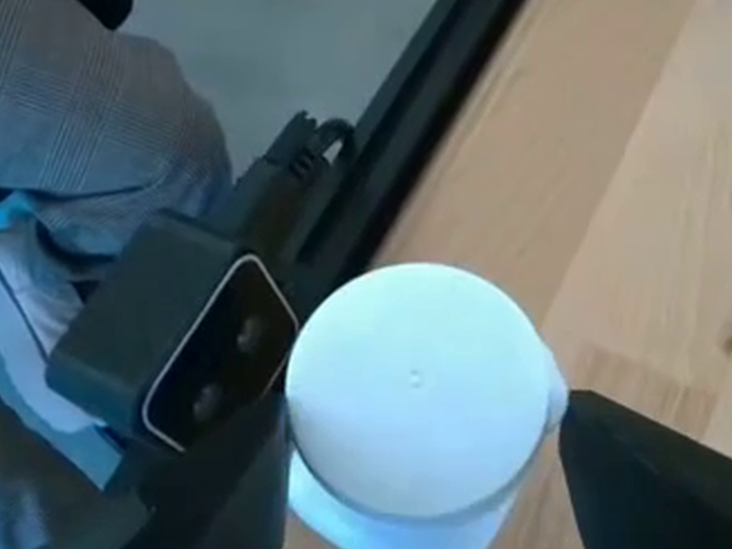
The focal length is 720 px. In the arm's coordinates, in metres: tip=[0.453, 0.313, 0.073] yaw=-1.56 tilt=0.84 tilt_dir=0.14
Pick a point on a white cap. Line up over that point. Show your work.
White cap: pixel (426, 393)
Spot straight below the gripper: (438, 428)
Error right in the image: about -0.001 m
Error up in the image: about 0.003 m
Image right, in the arm's axes = (cos(yaw), sin(yaw)) = (cos(-1.56), sin(-1.56)) = (0.011, -1.000)
Image up, in the arm's axes = (-sin(yaw), cos(yaw)) = (1.000, 0.011)
Move = error right * image right + error up * image up = -0.001 * (0.011, -1.000) + 0.003 * (1.000, 0.011) = (0.003, 0.001) m
New position = tip + move = (0.453, 0.313) + (0.003, 0.001) = (0.456, 0.314) m
Distance to move = sqrt(0.003^2 + 0.001^2) = 0.003 m
Lined up before moving (within 0.02 m)? 0.003 < 0.02, so yes
